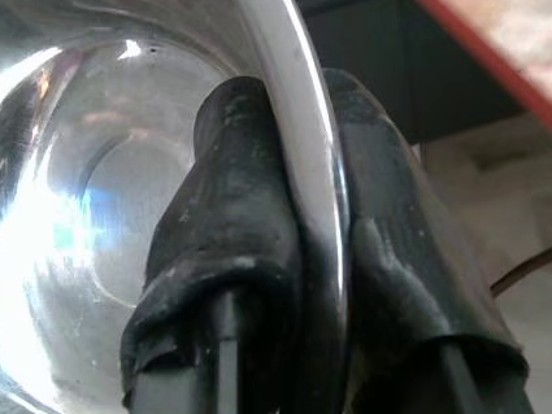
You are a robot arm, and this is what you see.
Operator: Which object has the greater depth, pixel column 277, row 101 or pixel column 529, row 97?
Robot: Pixel column 529, row 97.
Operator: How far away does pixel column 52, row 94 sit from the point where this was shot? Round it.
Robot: 14 cm.
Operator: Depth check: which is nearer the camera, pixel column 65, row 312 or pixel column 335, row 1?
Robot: Pixel column 65, row 312.
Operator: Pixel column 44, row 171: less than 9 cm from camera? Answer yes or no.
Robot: No.
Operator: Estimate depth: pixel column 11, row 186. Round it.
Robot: 14 cm.
